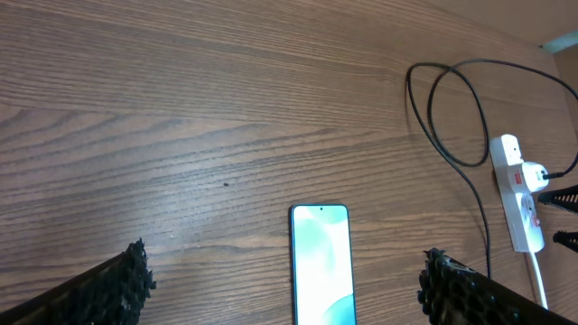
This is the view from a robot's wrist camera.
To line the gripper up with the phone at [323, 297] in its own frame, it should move 3.7cm to the right and 19.2cm down.
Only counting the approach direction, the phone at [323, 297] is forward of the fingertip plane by 14.6cm.
